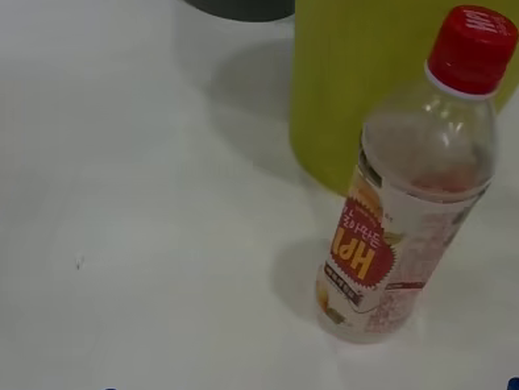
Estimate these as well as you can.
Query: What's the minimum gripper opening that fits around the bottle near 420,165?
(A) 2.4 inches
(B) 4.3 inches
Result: A
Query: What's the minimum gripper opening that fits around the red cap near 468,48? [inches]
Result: 1.1 inches
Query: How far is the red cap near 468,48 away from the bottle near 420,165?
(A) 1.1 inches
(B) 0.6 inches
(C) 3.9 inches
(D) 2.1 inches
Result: D
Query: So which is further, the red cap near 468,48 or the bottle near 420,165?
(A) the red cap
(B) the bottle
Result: B
